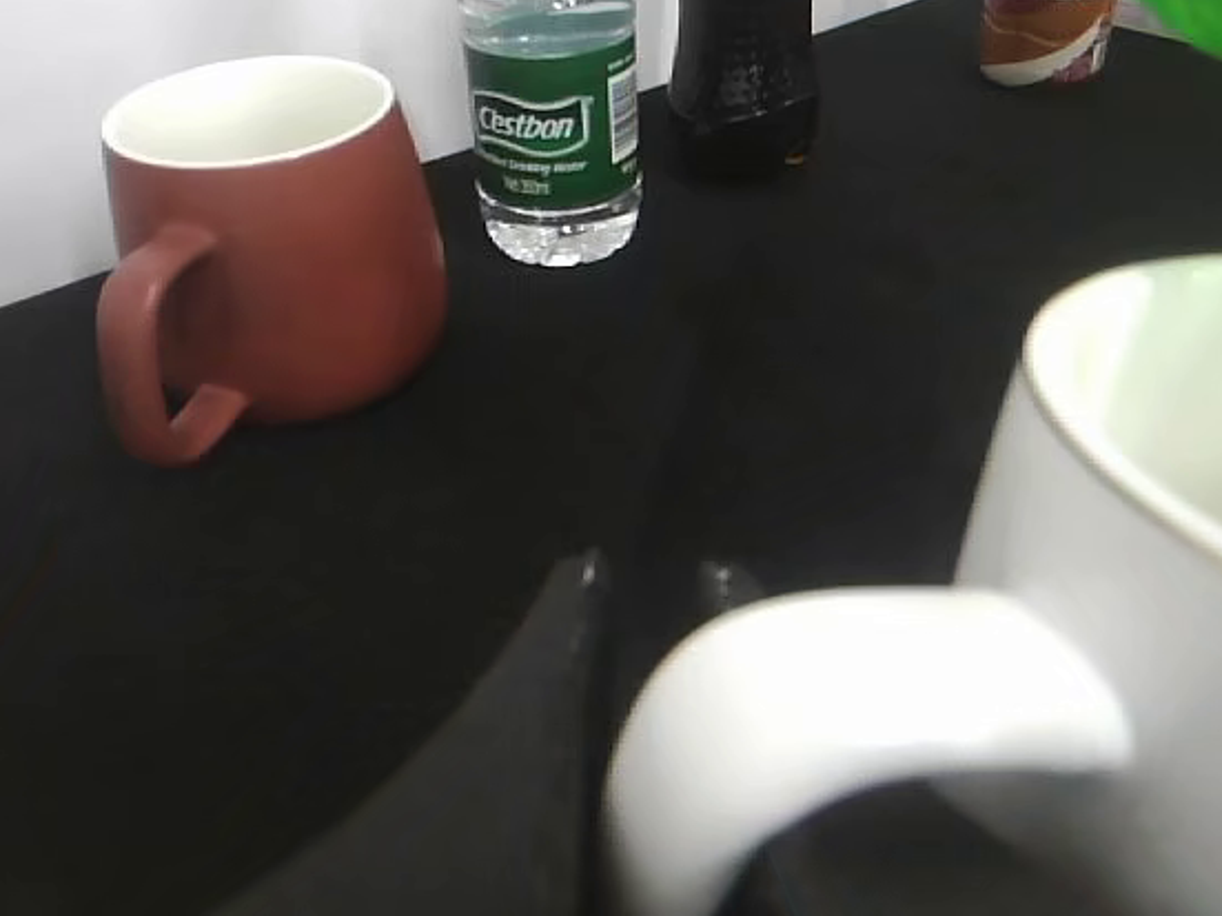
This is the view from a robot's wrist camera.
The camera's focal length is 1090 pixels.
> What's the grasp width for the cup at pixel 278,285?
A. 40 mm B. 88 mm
B. 88 mm
